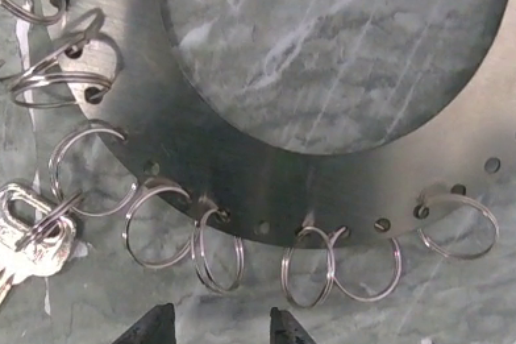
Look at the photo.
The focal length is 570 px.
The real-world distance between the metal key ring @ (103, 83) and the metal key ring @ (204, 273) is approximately 5.8 cm.
